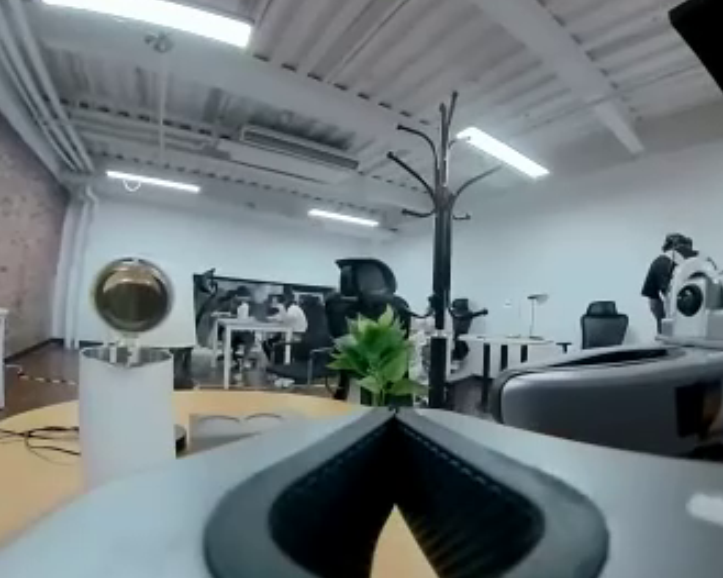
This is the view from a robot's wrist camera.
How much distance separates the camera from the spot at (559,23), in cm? 163.7 cm.
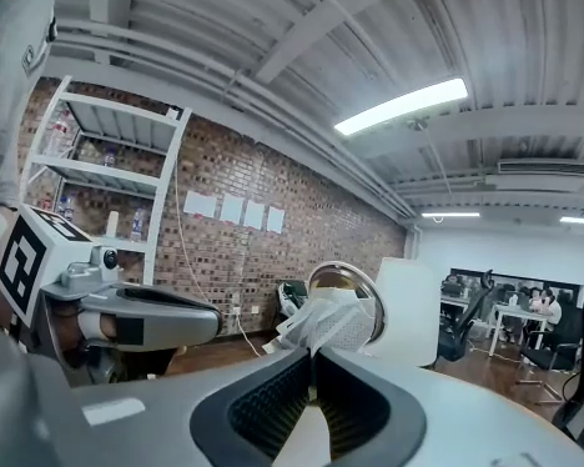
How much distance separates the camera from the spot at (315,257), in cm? 284.8 cm.
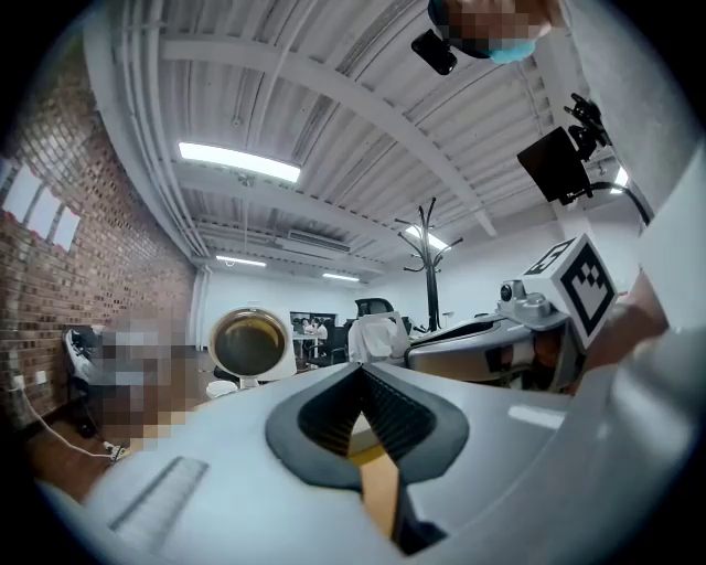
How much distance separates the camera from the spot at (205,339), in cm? 347.0 cm.
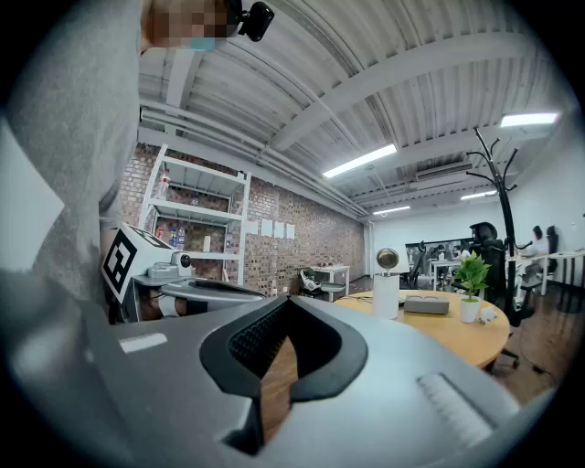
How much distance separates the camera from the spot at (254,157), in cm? 209.2 cm.
